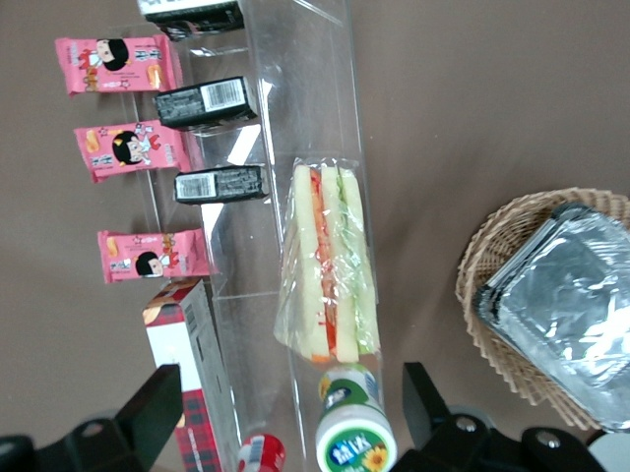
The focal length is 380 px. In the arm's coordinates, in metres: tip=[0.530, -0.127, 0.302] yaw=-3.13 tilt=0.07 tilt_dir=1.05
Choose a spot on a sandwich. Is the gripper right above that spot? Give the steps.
Sandwich: at (330, 265)
Spot straight below the gripper: (308, 301)
Gap right in the image: about 0.013 m
Gap up in the image: about 0.017 m
Image right, in the arm's axes = (cos(yaw), sin(yaw)) = (cos(-3.13), sin(-3.13)) = (-1.000, -0.012)
Image up, in the arm's axes = (-sin(yaw), cos(yaw)) = (0.012, -1.000)
Move = gap right * image right + gap up * image up = 0.013 * (-1.000, -0.012) + 0.017 * (0.012, -1.000) = (-0.013, -0.017) m
Target = tip + move = (0.530, -0.127) + (-0.013, -0.017) = (0.517, -0.144) m
Length of the move = sqrt((-0.013)^2 + (-0.017)^2) = 0.021 m
Lined up (within 0.02 m)? 0.021 >= 0.02, so no
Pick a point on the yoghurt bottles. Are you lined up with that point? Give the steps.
Yoghurt bottles: at (354, 433)
Spot straight below the gripper: (308, 301)
Gap right in the image: about 0.028 m
Gap up in the image: about -0.097 m
Image right, in the arm's axes = (cos(yaw), sin(yaw)) = (cos(-3.13), sin(-3.13)) = (-1.000, -0.012)
Image up, in the arm's axes = (-sin(yaw), cos(yaw)) = (0.012, -1.000)
Move = gap right * image right + gap up * image up = 0.028 * (-1.000, -0.012) + (-0.097) * (0.012, -1.000) = (-0.029, 0.097) m
Target = tip + move = (0.530, -0.127) + (-0.029, 0.097) = (0.501, -0.030) m
Length of the move = sqrt((-0.029)^2 + 0.097^2) = 0.101 m
Lined up (within 0.02 m)? 0.101 >= 0.02, so no
